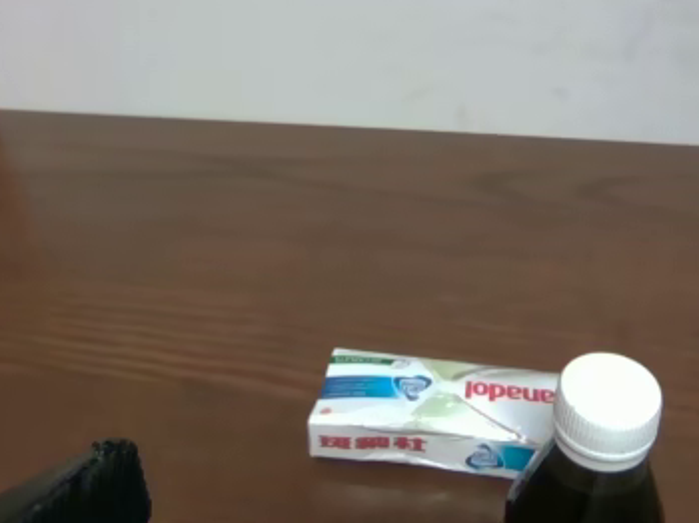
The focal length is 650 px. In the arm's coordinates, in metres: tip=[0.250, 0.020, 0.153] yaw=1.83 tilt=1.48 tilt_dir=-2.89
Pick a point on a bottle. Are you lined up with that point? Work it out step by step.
Bottle: at (582, 508)
Spot straight below the gripper: below the image
Error right in the image ≈ 0.046 m
Error up in the image ≈ 0.058 m
Image right, in the arm's axes = (cos(yaw), sin(yaw)) = (cos(1.83), sin(1.83)) = (-0.256, 0.967)
Image up, in the arm's axes = (-sin(yaw), cos(yaw)) = (-0.967, -0.256)
Move = error right · image right + error up · image up = 0.046 · (-0.256, 0.967) + 0.058 · (-0.967, -0.256) = (-0.068, 0.030) m
Target = tip + move = (0.250, 0.020) + (-0.068, 0.030) = (0.182, 0.050) m
Distance to move = √((-0.068)² + 0.030²) = 0.074 m
Lined up (within 0.02 m)? 0.074 ≥ 0.02, so no
